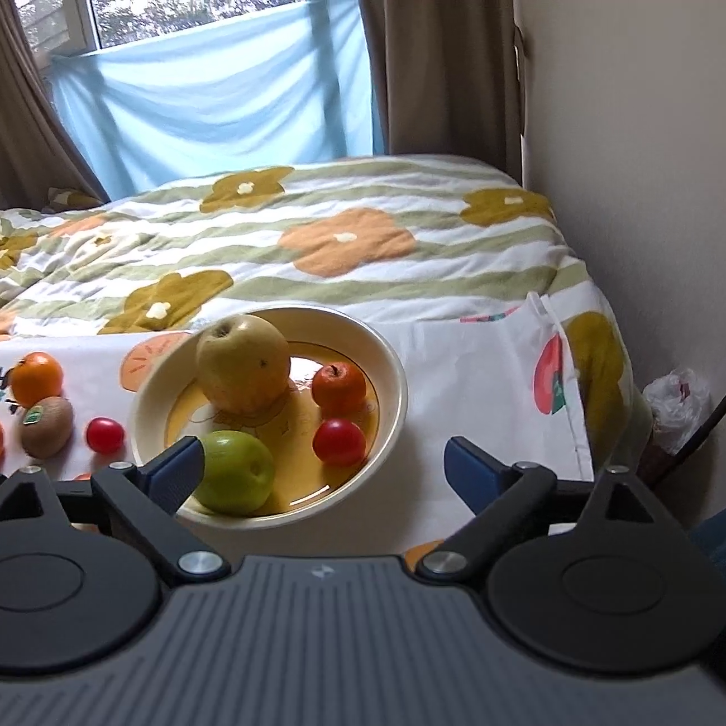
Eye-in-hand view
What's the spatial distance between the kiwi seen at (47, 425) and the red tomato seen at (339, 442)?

approx. 24.5 centimetres

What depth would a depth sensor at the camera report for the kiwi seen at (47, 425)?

approx. 29.2 centimetres

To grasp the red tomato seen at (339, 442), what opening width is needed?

approx. 3.3 centimetres

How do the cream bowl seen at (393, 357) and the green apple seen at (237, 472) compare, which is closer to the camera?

the green apple

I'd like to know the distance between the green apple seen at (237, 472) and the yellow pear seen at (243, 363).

approx. 8.2 centimetres

